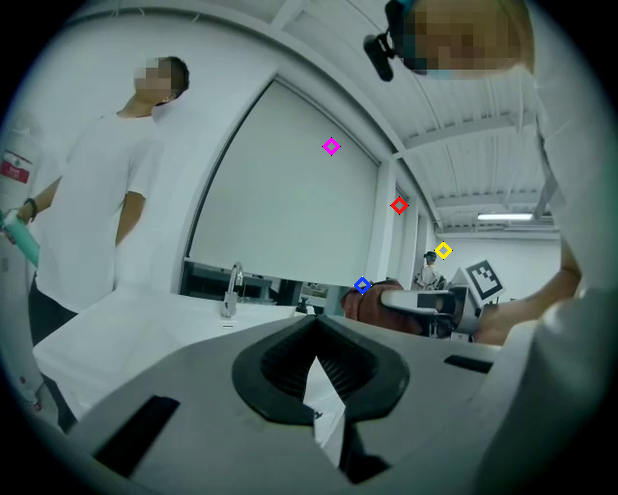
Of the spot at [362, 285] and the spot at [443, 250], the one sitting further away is the spot at [443, 250].
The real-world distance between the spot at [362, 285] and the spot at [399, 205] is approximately 150.1 cm.
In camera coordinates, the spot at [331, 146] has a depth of 119.7 cm.
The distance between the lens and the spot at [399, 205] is 209.8 cm.
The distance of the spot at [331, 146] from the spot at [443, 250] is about 391.0 cm.
